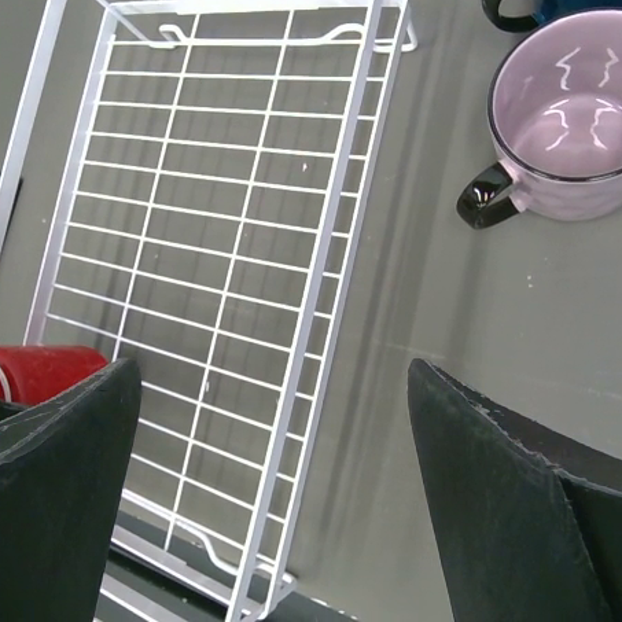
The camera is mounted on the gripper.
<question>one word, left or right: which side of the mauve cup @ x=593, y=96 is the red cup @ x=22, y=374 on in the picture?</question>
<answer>left</answer>
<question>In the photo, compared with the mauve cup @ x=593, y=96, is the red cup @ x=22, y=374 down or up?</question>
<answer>down</answer>
